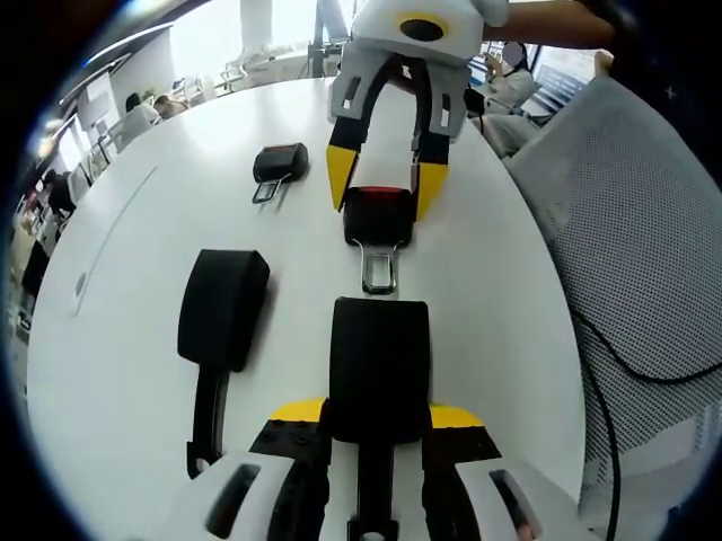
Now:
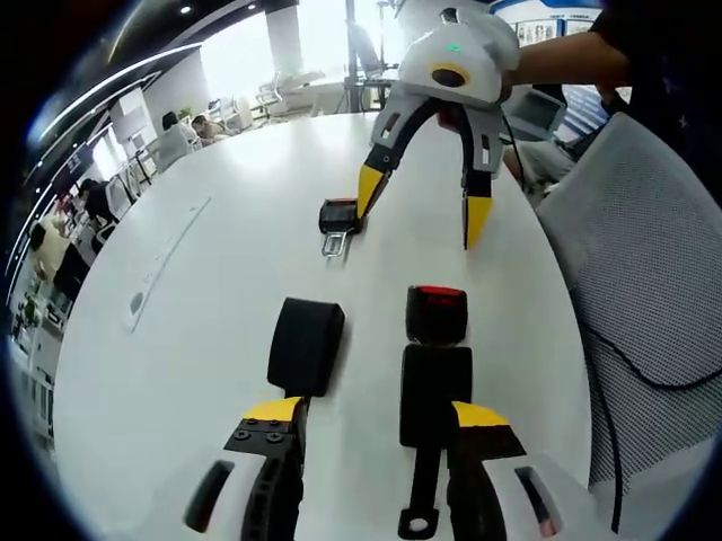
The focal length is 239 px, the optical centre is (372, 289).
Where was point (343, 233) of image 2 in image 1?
[279, 180]
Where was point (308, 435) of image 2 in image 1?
[231, 422]
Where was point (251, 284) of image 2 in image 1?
[178, 245]
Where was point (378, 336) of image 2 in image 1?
[311, 292]
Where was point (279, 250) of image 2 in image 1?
[211, 206]
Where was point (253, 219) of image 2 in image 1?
[191, 179]
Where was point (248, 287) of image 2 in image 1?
[176, 249]
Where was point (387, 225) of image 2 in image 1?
hidden
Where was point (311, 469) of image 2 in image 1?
hidden
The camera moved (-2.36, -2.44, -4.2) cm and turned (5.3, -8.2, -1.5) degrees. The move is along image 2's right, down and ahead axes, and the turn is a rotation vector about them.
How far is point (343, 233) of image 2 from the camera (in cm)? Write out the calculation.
In image 1: (279, 180)
Lens distortion: too large to triangulate
Depth ≈ 26.0 cm
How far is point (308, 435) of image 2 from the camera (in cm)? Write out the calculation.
In image 1: (231, 422)
Lens distortion: too large to triangulate
Depth ≈ 15.9 cm
